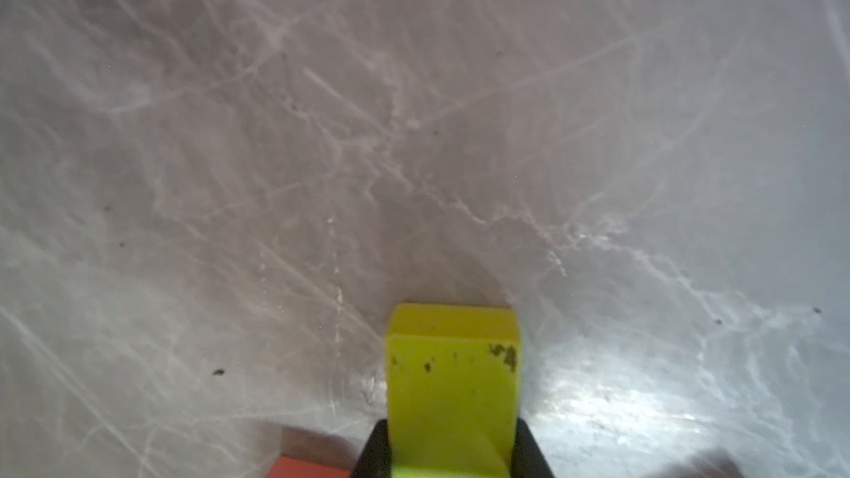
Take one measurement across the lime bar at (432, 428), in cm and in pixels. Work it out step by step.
True span ≈ 2.9 cm
Edge pixels: (388, 426), (515, 433)
Span in the image = √((515 − 388)² + (433 − 426)²) = 127 px
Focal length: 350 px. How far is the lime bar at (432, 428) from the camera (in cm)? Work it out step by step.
Distance from the camera = focal length × true span / span in the image = 350 × 2.9 / 127 = 8.0 cm
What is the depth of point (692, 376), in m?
0.088
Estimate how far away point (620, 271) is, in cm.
8.2
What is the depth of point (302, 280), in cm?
9.0
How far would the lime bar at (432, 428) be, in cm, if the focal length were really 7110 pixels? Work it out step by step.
Distance from the camera = focal length × true span / span in the image = 7110 × 2.9 / 127 = 162.4 cm
